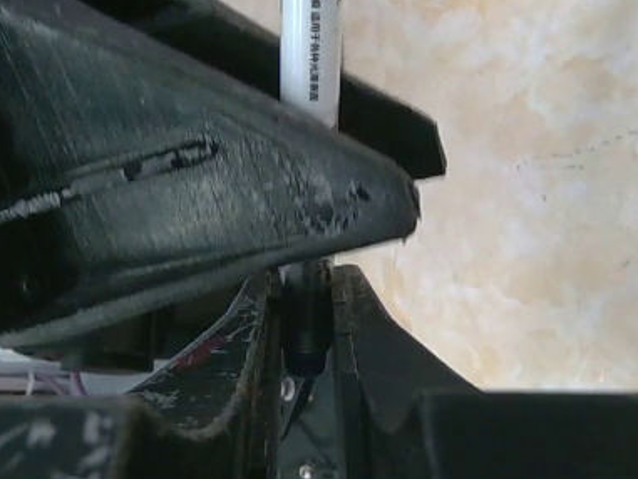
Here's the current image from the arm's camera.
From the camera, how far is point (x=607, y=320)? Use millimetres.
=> Roughly 258mm.
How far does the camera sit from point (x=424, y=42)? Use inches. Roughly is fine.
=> Depth: 14in.
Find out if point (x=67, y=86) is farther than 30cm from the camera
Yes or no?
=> No
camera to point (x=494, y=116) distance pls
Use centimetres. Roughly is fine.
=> 32cm from the camera.
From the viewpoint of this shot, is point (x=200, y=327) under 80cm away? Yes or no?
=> Yes
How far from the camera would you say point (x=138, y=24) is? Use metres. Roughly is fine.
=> It's about 0.13m away.
